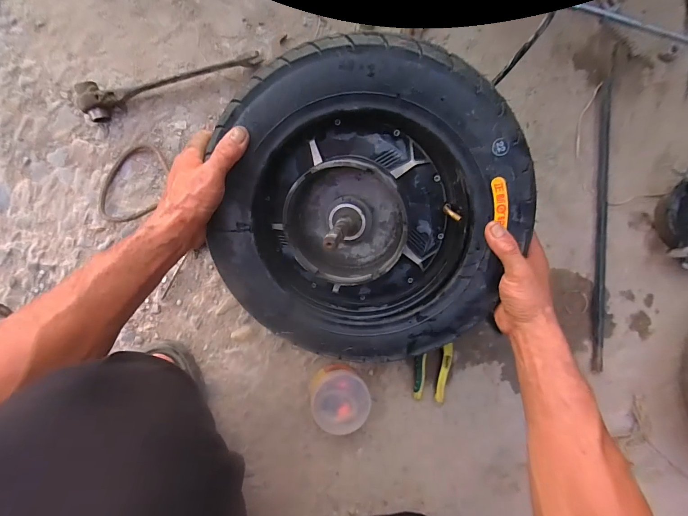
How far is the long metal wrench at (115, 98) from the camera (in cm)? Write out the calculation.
Opposite edges: (73, 98), (259, 65)
Real size across the view ≈ 29.2 cm
Size in pixels = sqrt((259 - 73)^2 + (98 - 65)^2) = 189 px
Focal length ≈ 340 px
Distance from the camera = focal length * real size / size in pixels = 340 * 29.2 / 189 = 52.5 cm
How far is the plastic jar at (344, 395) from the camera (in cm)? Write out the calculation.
Opposite edges: (339, 363), (339, 435)
Real size across the view ≈ 10.8 cm
Size in pixels = 435 - 363 = 72 px
Distance from the camera = focal length * real size / size in pixels = 340 * 10.8 / 72 = 51.0 cm
